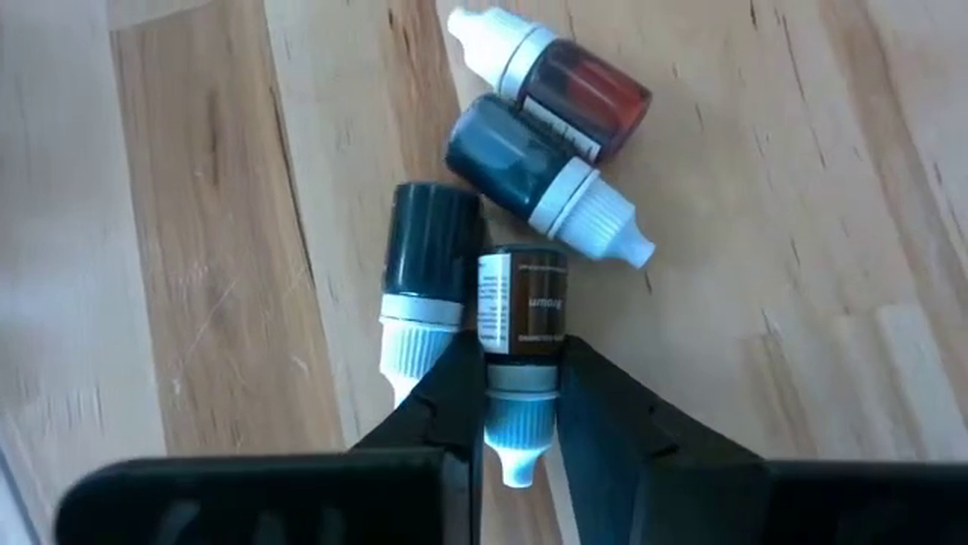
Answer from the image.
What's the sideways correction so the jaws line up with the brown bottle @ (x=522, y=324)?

4 mm left

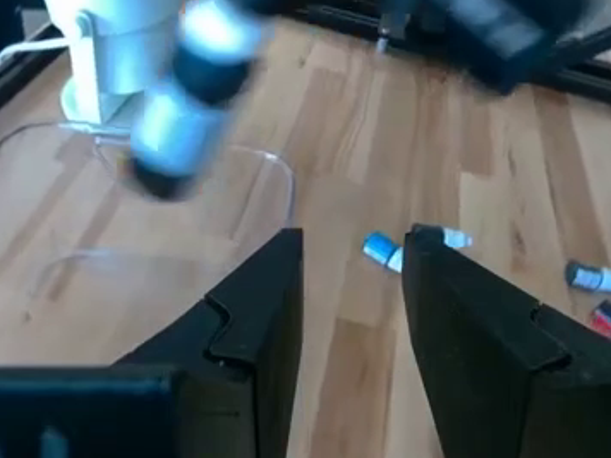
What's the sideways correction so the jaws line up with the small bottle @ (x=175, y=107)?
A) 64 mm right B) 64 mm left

B) 64 mm left

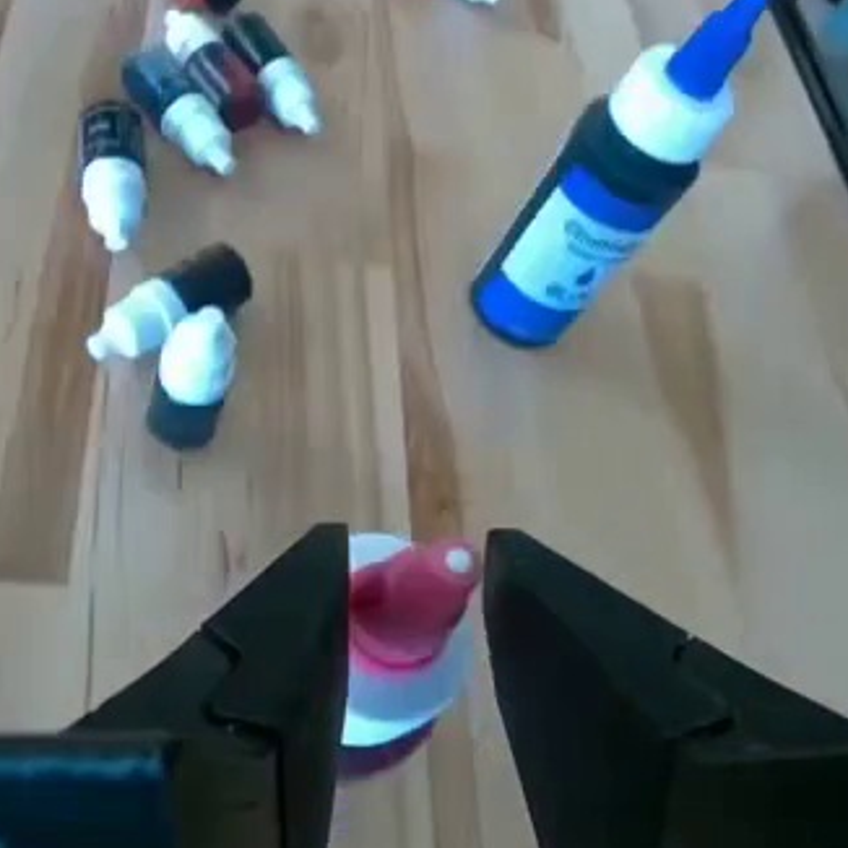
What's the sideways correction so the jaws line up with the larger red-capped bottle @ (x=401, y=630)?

4 mm left

